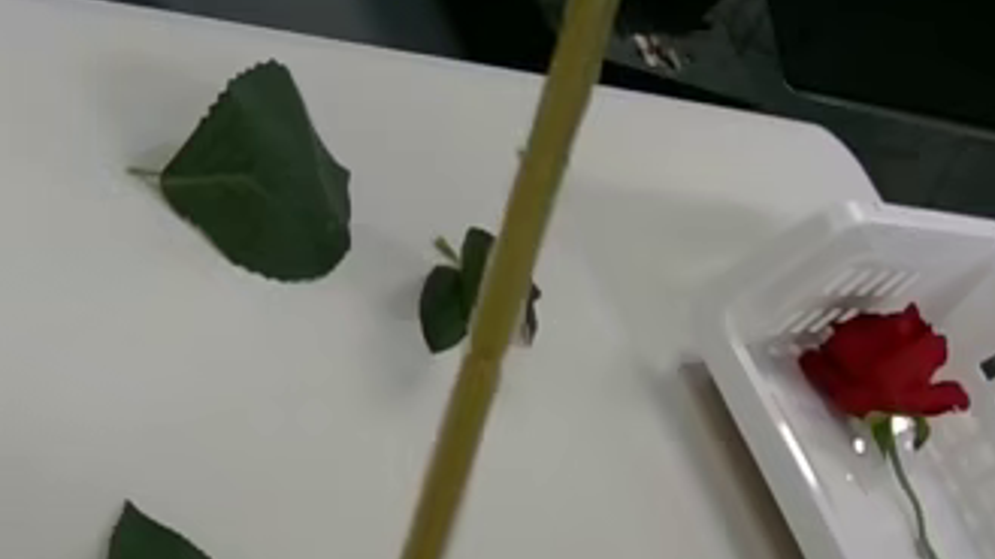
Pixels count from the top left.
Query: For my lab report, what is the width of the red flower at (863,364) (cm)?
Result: 8.2 cm
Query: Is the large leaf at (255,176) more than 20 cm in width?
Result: no
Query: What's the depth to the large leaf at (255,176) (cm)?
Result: 47.7 cm
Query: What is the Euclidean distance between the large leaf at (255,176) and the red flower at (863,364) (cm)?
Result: 40.3 cm
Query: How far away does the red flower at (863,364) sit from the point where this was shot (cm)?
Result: 71.4 cm
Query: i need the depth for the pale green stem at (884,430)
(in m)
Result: 0.750 m
